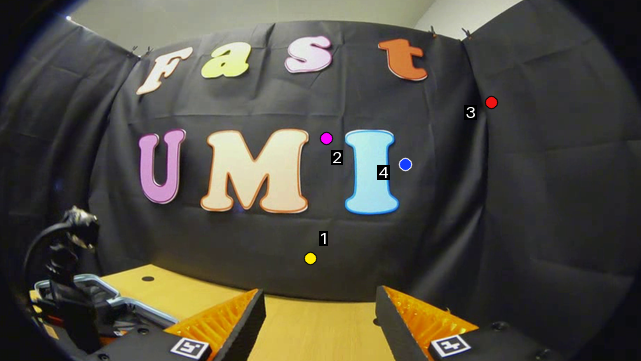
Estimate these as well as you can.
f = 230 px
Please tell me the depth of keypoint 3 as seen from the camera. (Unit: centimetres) 69.0
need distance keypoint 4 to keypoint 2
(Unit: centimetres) 29.9
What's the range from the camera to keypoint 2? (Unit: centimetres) 79.1
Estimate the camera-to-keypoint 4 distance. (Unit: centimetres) 75.6
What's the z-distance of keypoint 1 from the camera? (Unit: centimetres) 72.4
